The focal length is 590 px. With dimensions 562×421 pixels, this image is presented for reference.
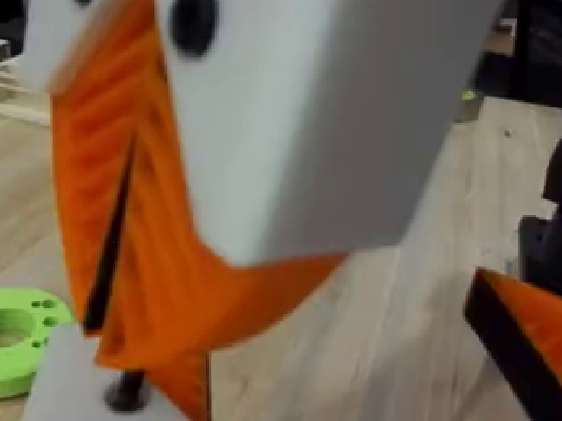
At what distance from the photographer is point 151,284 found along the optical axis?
0.391 ft

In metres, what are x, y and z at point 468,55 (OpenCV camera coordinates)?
(0.029, -0.024, 0.100)

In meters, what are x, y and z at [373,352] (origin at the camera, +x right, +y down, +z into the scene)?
(0.063, 0.099, 0.418)

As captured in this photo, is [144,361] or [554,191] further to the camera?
[554,191]

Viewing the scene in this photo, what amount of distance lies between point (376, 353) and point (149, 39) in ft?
1.104

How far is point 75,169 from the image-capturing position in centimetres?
14.6

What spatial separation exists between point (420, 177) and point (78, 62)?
8.2 cm

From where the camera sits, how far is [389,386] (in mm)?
392

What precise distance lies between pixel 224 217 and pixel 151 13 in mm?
55

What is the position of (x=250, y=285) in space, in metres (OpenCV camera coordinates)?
(-0.005, 0.013, 0.102)

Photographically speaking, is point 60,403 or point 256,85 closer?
point 256,85

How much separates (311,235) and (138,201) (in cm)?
4.4

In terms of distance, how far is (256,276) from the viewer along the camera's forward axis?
0.326ft

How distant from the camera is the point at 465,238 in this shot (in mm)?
571

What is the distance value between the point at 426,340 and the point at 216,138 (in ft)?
1.244

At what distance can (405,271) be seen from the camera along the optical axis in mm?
510

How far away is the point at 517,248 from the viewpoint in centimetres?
56.5

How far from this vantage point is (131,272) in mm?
124

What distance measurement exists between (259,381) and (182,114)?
307mm

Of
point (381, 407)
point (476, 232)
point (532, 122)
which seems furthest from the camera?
point (532, 122)

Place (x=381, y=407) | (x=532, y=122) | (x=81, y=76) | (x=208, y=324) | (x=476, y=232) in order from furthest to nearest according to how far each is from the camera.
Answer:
(x=532, y=122)
(x=476, y=232)
(x=381, y=407)
(x=81, y=76)
(x=208, y=324)

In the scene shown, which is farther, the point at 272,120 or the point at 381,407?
the point at 381,407

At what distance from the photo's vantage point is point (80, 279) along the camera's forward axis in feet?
0.480
